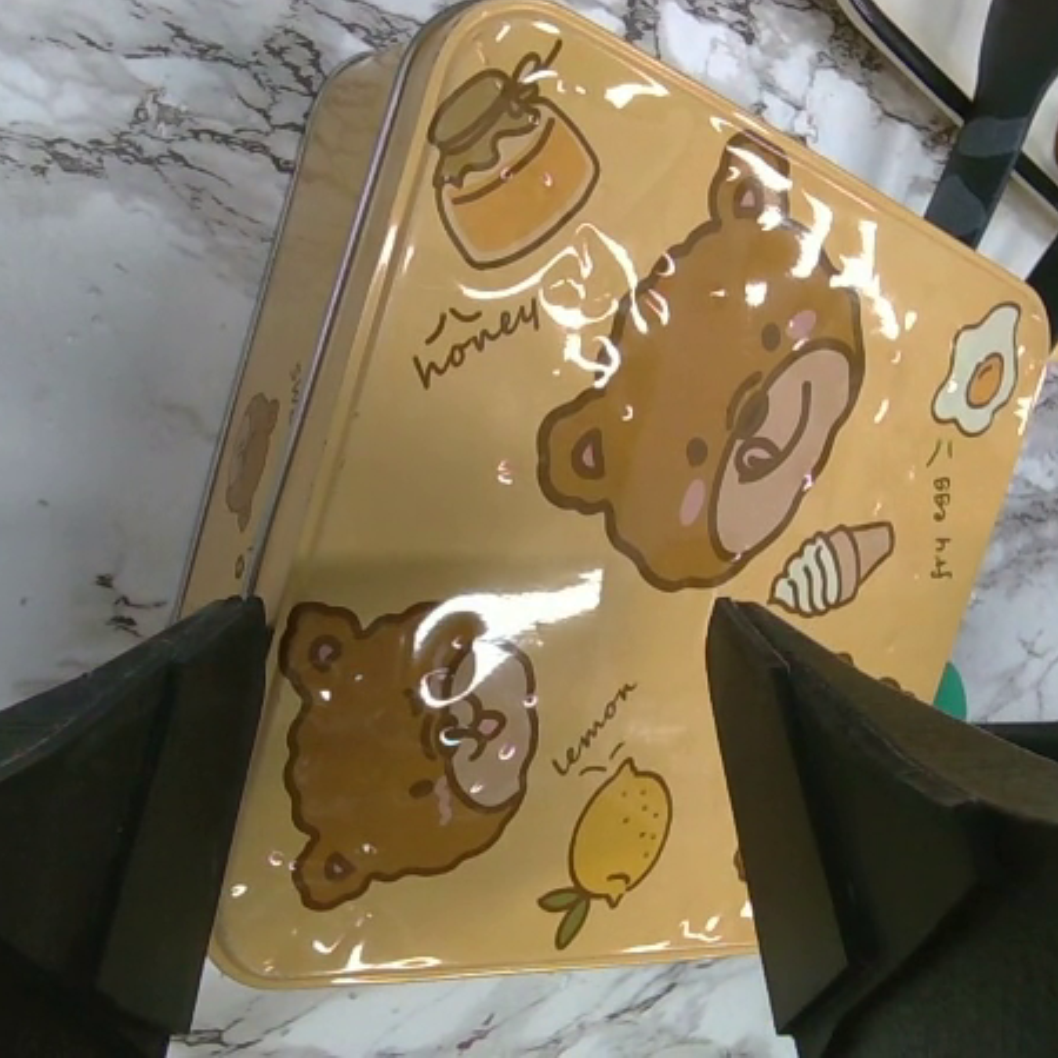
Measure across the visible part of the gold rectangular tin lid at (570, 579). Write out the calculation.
Actual size ≈ 17.7 cm
Edges: (435, 974), (733, 110)
Size in pixels = sqrt((733 - 435)^2 + (974 - 110)^2) = 914 px
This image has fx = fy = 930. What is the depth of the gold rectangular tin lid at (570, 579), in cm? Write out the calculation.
Depth = focal length * actual size / size in pixels = 930 * 17.7 / 914 = 18.0 cm
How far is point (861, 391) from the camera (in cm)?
20.7
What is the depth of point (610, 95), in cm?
15.8
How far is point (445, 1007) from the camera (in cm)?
27.1
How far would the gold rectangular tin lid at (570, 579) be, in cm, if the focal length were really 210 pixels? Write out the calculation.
Depth = focal length * actual size / size in pixels = 210 * 17.7 / 914 = 4.1 cm
